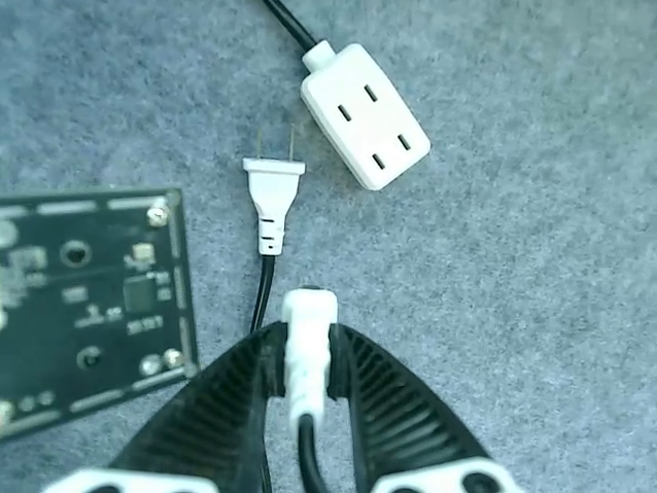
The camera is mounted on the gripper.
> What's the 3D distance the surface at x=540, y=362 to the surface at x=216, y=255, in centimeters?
Close to 16.7 centimeters.
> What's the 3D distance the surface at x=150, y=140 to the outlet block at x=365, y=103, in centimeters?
Close to 8.4 centimeters.
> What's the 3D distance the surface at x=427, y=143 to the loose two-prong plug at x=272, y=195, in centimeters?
Close to 6.4 centimeters.
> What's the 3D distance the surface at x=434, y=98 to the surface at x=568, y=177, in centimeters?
Close to 7.5 centimeters.
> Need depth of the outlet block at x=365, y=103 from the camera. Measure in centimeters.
It's about 17.2 centimeters away.
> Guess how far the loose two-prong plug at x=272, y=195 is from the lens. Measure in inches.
That's 7.3 inches.
